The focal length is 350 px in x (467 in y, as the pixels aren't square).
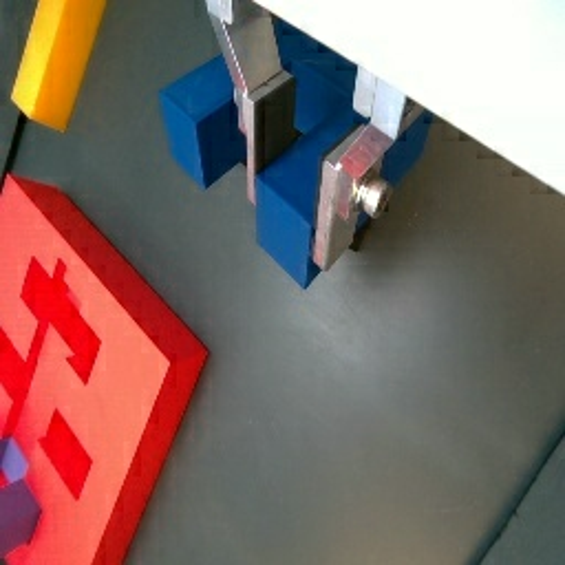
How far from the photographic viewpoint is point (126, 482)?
0.889 feet

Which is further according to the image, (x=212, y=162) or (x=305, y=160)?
(x=212, y=162)

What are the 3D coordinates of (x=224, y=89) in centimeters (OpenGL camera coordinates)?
(-2.8, 7.9, -18.4)

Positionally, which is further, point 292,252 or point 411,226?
point 411,226

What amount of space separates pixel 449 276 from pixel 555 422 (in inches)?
3.42

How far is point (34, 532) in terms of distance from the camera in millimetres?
307

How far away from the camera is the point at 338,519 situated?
0.254 metres

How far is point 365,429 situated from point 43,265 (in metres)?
0.292

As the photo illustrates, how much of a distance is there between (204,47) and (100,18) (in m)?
0.137

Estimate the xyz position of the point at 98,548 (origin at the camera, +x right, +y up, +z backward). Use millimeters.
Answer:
(-144, -161, -278)

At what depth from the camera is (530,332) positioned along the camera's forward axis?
21.0 centimetres

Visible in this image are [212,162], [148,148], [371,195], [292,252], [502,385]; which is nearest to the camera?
[371,195]

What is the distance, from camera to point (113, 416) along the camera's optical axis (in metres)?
0.271

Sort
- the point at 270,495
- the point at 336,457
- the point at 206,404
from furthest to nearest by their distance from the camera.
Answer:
1. the point at 206,404
2. the point at 270,495
3. the point at 336,457

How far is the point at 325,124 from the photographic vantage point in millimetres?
173

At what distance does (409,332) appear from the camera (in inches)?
9.33

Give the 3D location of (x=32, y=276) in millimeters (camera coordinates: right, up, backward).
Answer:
(-228, 6, -320)

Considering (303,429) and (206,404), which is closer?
(303,429)

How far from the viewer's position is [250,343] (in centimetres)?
28.4

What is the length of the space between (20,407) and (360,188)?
1.200ft

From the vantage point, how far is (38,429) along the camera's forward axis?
12.60 inches

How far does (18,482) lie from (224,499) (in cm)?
18.9

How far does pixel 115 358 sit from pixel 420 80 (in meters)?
0.264
